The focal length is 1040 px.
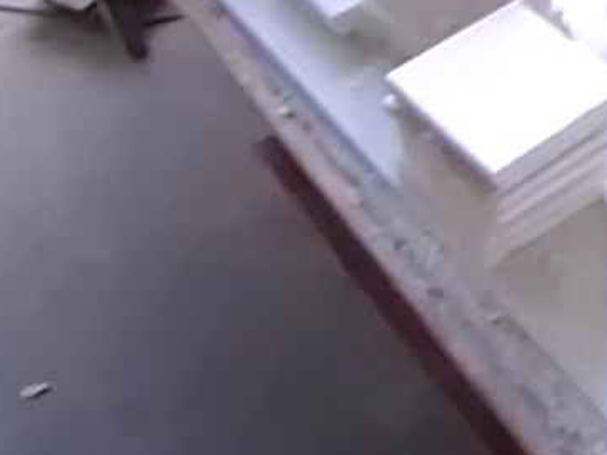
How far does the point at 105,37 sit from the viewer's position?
2141 mm

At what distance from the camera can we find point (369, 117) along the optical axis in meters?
0.749

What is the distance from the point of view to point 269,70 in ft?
2.659

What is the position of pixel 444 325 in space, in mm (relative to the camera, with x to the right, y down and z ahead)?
(87, 61, 637)

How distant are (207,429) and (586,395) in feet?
3.809

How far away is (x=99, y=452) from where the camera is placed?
5.731 ft

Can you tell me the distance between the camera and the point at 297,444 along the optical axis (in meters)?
1.586

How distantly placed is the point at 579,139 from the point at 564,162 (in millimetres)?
16

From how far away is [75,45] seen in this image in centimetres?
214.7

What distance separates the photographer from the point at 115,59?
2.158 m

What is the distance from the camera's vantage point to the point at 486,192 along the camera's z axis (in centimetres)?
58.3

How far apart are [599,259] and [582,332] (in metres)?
0.050

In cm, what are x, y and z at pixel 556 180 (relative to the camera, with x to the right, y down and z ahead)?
(14.8, -2.7, 59.5)

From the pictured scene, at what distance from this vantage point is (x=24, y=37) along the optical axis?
2.108m

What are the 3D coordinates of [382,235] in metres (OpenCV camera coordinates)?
(0.053, 0.006, 0.689)
